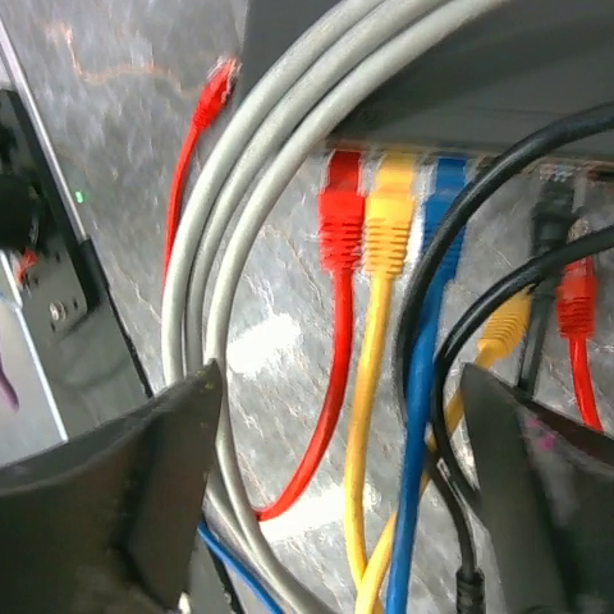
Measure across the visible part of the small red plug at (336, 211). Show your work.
Real span ~ 1.2 cm
Edge pixels: (319, 211), (363, 211)
Span in pixels = 363 - 319 = 44 px
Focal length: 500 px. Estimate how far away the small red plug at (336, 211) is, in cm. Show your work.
Distance = focal length * real span / span in pixels = 500 * 1.2 / 44 = 13.6 cm
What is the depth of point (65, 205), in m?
0.378
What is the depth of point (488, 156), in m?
0.128
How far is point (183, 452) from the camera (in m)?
0.111
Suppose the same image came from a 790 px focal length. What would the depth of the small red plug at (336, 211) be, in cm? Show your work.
Distance = focal length * real span / span in pixels = 790 * 1.2 / 44 = 21.5 cm
